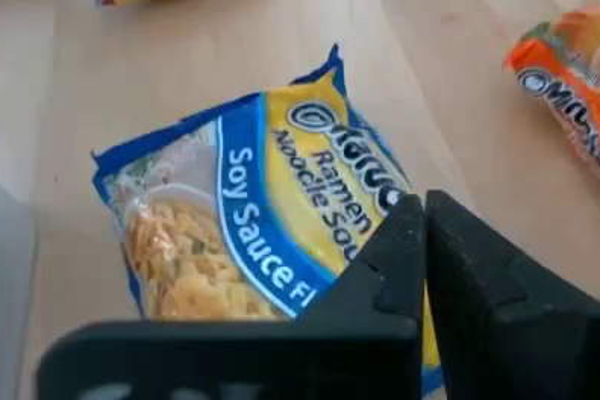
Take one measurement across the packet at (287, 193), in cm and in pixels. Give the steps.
Physical size: about 10.0 cm
Edges: (128, 266), (388, 148)
Size in pixels = sqrt((388 - 128)^2 + (266 - 148)^2) = 286 px
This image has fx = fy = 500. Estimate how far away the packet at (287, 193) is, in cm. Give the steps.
Depth = focal length * physical size / size in pixels = 500 * 10.0 / 286 = 17.5 cm
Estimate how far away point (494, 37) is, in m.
0.240
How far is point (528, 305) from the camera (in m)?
0.060
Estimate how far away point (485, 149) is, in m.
0.204
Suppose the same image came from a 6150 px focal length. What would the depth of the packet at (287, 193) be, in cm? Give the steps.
Depth = focal length * physical size / size in pixels = 6150 * 10.0 / 286 = 215.0 cm
